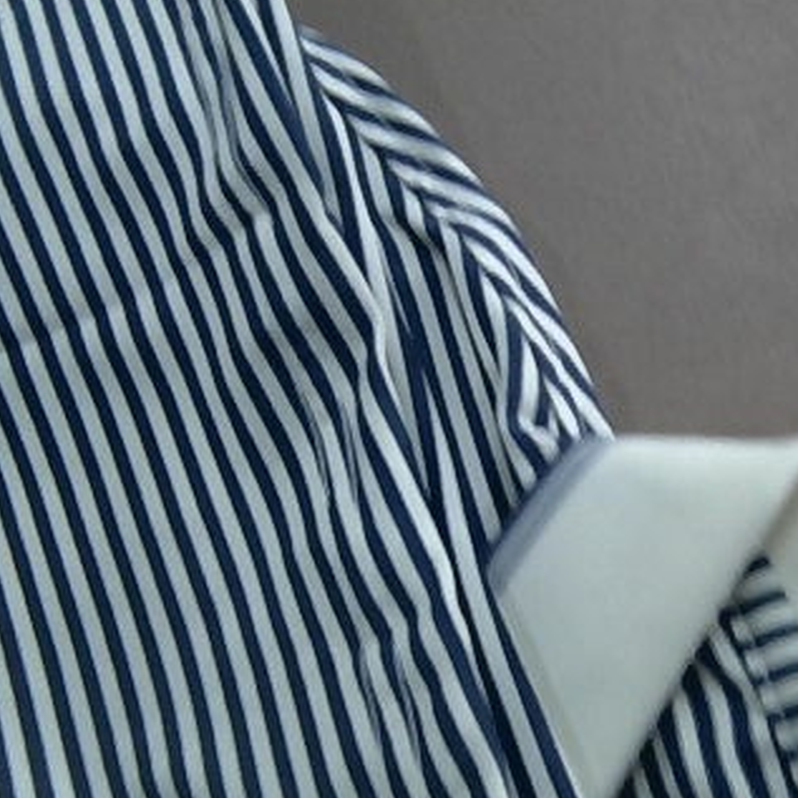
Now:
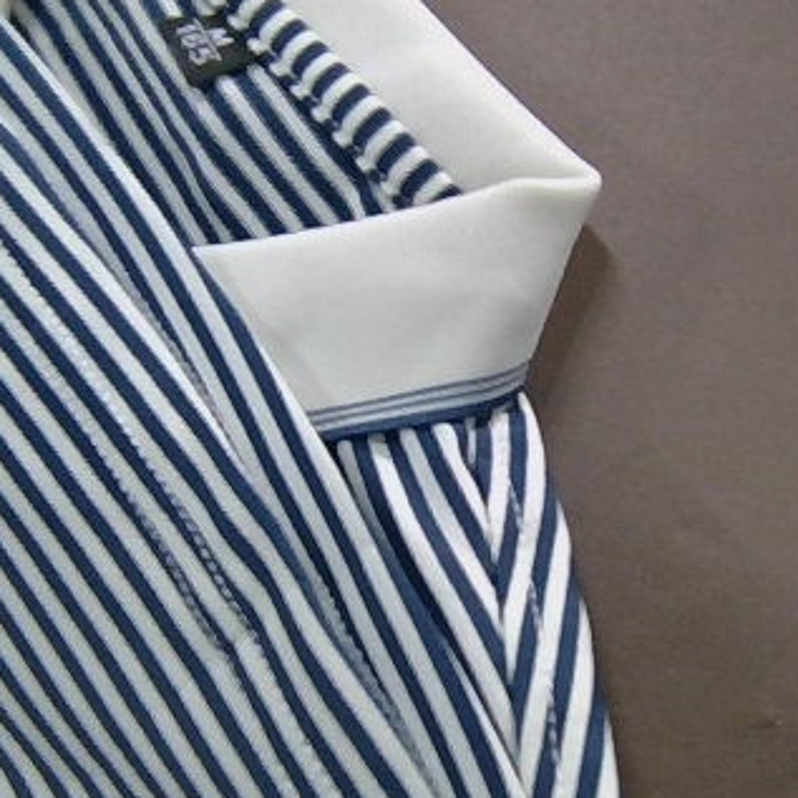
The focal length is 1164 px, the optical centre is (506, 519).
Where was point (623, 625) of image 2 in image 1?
out of view
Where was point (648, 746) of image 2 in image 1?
out of view
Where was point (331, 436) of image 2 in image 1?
out of view
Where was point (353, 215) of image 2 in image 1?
out of view
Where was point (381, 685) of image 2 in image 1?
out of view
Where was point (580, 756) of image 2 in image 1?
out of view
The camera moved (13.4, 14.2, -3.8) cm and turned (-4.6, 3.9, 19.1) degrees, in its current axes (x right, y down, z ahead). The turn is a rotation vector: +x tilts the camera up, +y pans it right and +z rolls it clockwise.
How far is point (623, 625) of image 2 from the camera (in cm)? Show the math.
Match in image 1: out of view, so can't triangulate
Depth ≈ 20.9 cm
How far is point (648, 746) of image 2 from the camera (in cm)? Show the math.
Match in image 1: out of view, so can't triangulate
Depth ≈ 20.6 cm
